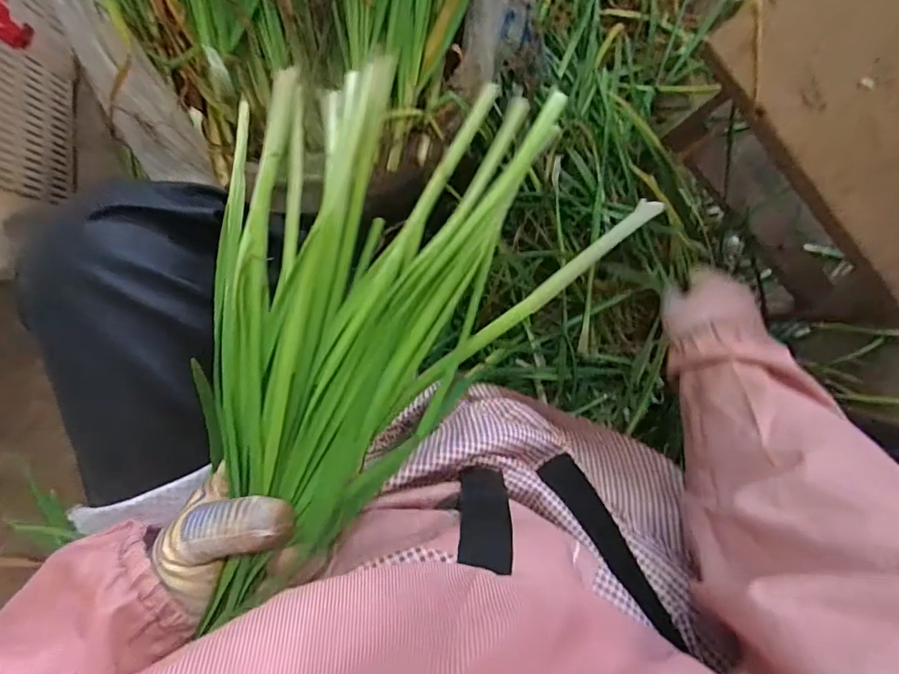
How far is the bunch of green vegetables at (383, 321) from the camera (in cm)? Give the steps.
Opposite edges: (567, 97), (213, 459)
True size ≈ 25.4 cm
Size in the image = √((567 - 213)² + (459 - 97)²) = 506 px
Focal length ≈ 500 px
Depth = focal length · true size / size in the image = 500 · 25.4 / 506 = 25.1 cm
